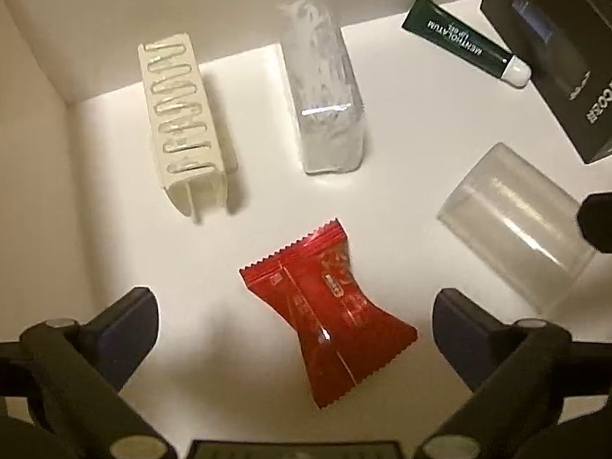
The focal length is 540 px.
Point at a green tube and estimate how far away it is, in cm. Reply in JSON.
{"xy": [464, 41], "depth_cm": 29.9}
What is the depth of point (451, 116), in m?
0.29
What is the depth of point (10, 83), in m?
0.20
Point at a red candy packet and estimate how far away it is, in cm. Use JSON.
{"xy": [327, 321], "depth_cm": 22.0}
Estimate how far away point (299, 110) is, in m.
0.23
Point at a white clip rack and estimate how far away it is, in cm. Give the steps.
Position in the image: (184, 126)
Opposite edges: (151, 134), (212, 118)
Size in pixels = sqrt((212 - 151)^2 + (134 - 118)^2) = 63 px
Physical size: about 2.9 cm
Depth = focal length * physical size / size in pixels = 540 * 2.9 / 63 = 24.9 cm
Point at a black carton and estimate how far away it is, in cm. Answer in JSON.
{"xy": [586, 33], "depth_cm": 23.8}
